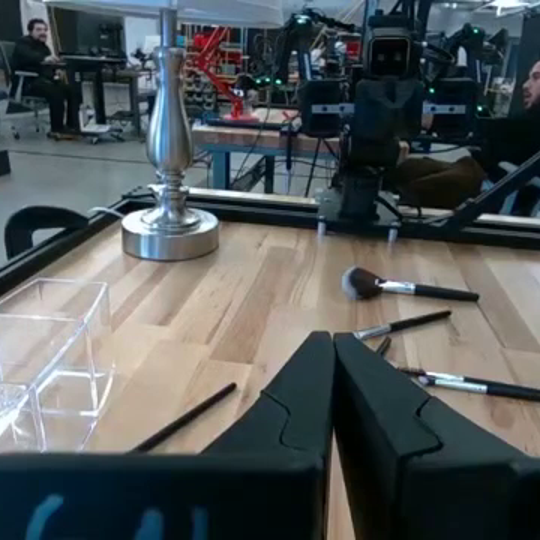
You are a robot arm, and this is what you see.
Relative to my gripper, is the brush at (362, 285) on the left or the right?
Easy: right.

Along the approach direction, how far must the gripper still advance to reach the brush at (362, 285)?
The brush at (362, 285): 413 mm.

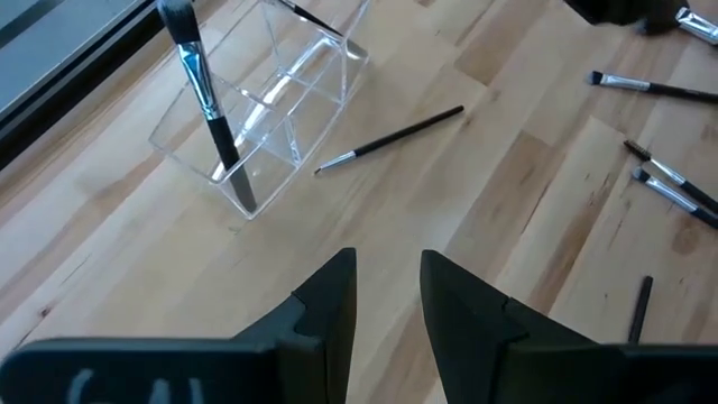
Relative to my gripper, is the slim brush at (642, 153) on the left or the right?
Easy: right.

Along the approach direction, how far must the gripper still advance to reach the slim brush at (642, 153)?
The slim brush at (642, 153): 205 mm.

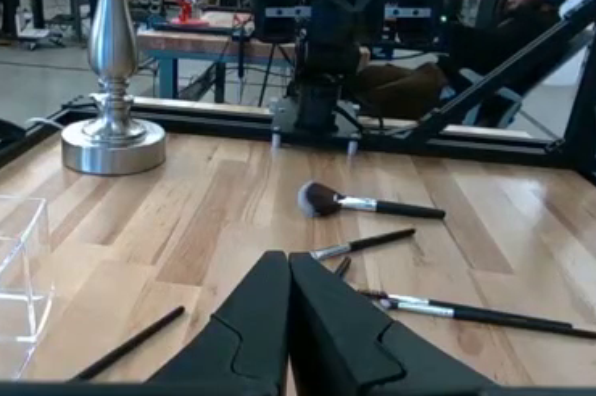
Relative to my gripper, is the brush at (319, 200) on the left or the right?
Easy: right.

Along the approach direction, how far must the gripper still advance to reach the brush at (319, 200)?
The brush at (319, 200): 414 mm.

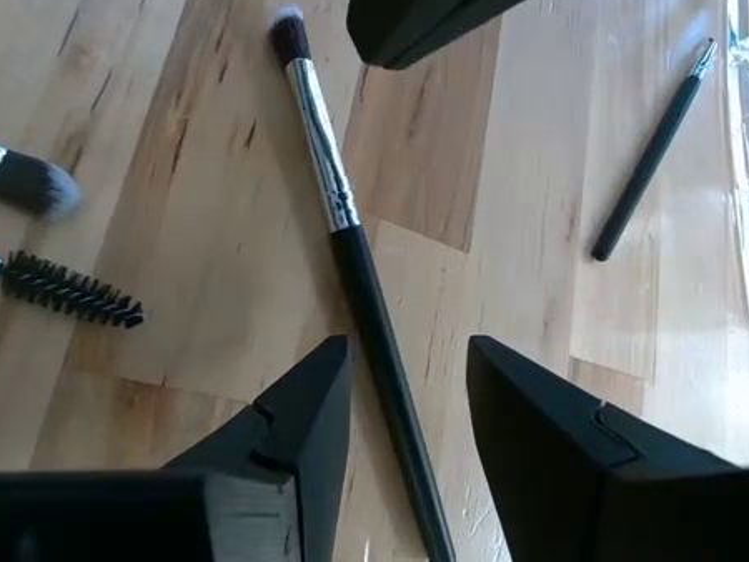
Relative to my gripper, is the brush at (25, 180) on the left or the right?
Easy: left.

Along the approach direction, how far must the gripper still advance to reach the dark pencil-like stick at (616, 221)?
The dark pencil-like stick at (616, 221): 81 mm.

